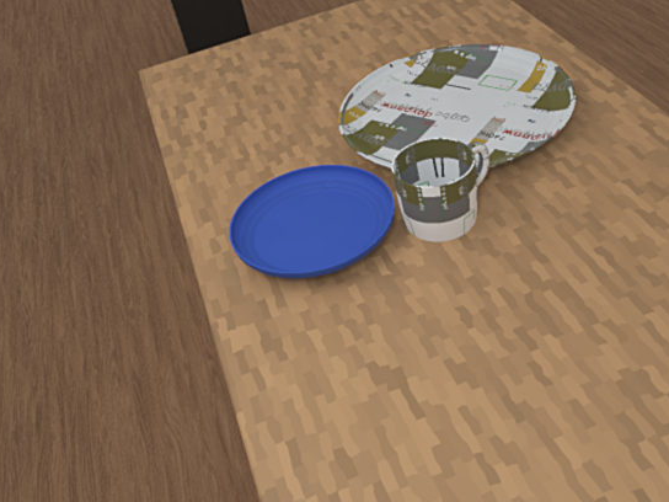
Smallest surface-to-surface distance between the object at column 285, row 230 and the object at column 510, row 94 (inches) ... 0.7
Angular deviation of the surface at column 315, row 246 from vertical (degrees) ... 90
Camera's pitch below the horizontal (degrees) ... 40
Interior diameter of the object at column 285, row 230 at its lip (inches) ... 6.2
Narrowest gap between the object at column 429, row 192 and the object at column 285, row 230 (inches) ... 0.2
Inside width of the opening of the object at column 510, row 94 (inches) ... 10.0
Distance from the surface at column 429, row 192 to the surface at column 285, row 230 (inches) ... 6.4
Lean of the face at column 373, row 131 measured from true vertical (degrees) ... 90
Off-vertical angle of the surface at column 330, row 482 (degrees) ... 90
